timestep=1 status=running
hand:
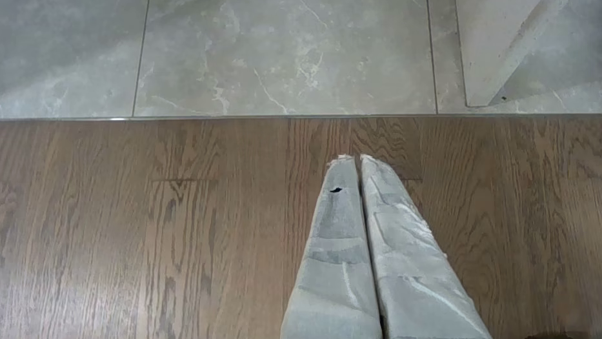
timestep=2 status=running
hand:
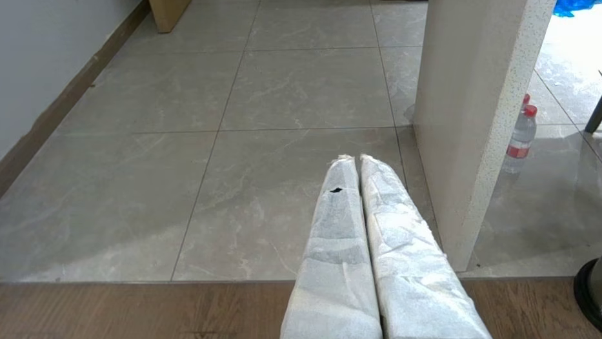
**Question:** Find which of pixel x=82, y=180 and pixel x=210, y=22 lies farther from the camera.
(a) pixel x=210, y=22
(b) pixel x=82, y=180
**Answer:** (a) pixel x=210, y=22

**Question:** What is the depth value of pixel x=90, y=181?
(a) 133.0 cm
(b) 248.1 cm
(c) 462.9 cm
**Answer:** (a) 133.0 cm

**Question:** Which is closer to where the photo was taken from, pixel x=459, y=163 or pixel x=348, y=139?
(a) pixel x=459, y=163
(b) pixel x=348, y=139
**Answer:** (a) pixel x=459, y=163

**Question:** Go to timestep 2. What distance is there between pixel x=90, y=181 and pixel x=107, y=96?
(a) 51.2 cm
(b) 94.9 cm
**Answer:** (a) 51.2 cm

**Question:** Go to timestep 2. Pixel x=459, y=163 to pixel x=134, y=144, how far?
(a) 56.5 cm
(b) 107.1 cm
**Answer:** (b) 107.1 cm

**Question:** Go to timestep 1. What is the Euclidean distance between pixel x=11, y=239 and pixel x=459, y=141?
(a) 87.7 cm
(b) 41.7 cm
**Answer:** (a) 87.7 cm

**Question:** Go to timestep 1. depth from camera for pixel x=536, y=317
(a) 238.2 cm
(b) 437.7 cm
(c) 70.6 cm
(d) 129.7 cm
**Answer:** (c) 70.6 cm

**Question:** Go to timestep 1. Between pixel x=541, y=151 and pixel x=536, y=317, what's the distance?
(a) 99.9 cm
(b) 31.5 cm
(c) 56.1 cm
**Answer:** (b) 31.5 cm

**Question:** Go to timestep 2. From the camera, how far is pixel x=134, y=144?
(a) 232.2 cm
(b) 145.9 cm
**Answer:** (b) 145.9 cm

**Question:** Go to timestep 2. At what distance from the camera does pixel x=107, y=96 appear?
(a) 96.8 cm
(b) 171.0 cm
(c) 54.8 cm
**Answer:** (b) 171.0 cm

